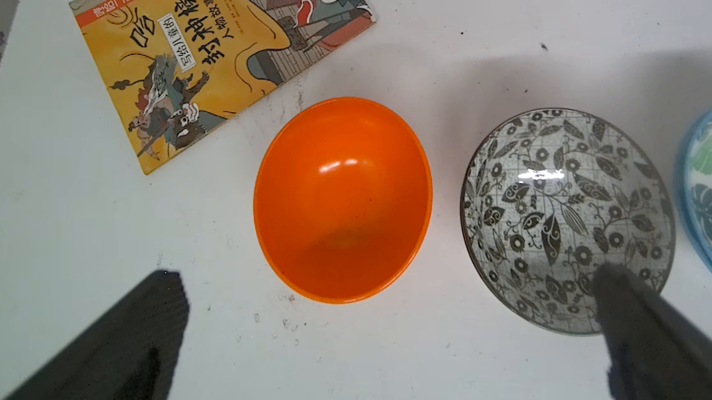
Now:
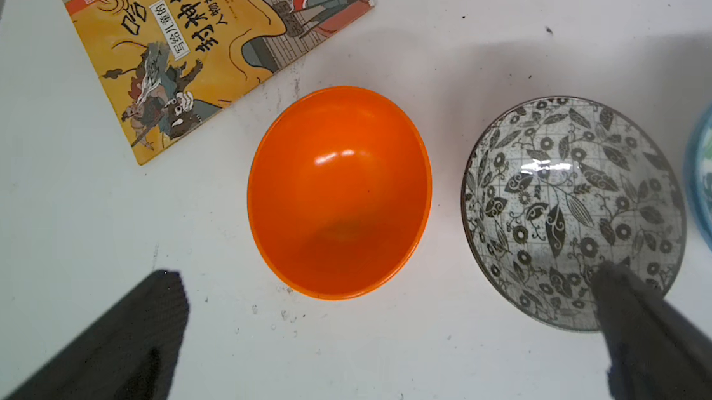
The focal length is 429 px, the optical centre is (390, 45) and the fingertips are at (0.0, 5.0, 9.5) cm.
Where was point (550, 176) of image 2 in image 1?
[546, 186]
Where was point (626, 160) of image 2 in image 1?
[617, 170]
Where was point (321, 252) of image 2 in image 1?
[324, 258]
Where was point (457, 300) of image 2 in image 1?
[456, 308]
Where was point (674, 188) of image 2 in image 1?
[664, 196]
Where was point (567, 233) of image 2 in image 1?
[562, 242]
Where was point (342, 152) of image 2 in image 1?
[345, 161]
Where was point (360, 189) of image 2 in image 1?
[362, 197]
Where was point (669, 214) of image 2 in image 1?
[659, 221]
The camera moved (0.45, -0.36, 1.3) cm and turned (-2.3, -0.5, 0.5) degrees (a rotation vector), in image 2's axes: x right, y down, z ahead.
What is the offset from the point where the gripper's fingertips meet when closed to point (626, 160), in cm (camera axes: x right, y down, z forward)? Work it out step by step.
Match in image 1: (617, 170)
Lens distortion: small, but non-square pixels can throw off triangulation
Depth by eye ≈ 26.1 cm
Right of the camera ≈ 14.4 cm
Down from the camera ≈ 6.6 cm
Offset = (right, down, depth) − fingertips = (14.4, 6.6, 26.1) − (0.0, 5.0, 9.5) = (14.4, 1.6, 16.6) cm
Between the fingers? no
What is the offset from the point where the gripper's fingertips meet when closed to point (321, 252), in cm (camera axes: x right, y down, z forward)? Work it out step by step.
Match in image 1: (324, 258)
Lens distortion: small
Corrected for the turn = (324, 258) rotated by (2.3, 0.5, -0.5) degrees = (331, 237)
Disparity in y = 237 − 252 = -15 px
Pixels from centre = 237 − 45 = 192 px
Depth = (focal length × move down − pixels from centre × move ahead) ÷ disparity = (429 × (-0.36) − 192 × 1.3) ÷ (-15) = (-154.44 − 249.6) ÷ (-15) = -404.04 ÷ (-15) = 26.9 cm
Right of the camera ≈ -4.3 cm
Down from the camera ≈ 12.2 cm
Offset = (right, down, depth) − fingertips = (-4.3, 12.2, 26.9) − (0.0, 5.0, 9.5) = (-4.3, 7.2, 17.4) cm
Between the fingers? no
